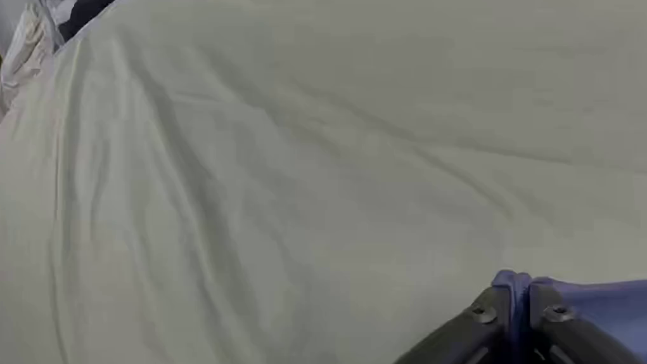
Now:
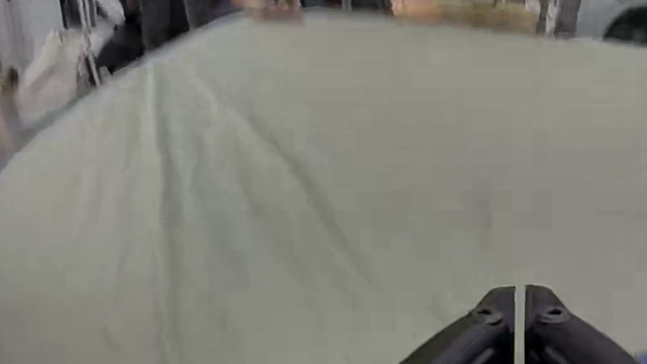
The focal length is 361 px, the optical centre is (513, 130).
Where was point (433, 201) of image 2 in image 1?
[394, 260]
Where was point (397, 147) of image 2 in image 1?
[340, 147]
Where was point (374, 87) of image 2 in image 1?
[320, 36]
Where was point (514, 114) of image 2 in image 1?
[525, 71]
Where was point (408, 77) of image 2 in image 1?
[370, 15]
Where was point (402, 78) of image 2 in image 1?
[361, 19]
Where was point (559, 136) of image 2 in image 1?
[593, 108]
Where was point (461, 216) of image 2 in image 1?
[442, 287]
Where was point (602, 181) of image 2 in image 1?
out of view
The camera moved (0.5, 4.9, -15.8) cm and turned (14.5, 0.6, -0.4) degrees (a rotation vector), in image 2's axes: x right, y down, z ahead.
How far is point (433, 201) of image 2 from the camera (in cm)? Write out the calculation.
Same point in image 1: (394, 260)
Lens distortion: too large to triangulate
Depth by eye: about 31.5 cm
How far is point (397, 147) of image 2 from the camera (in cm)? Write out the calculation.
Same point in image 1: (340, 147)
Lens distortion: too large to triangulate
Depth by eye: about 37.2 cm
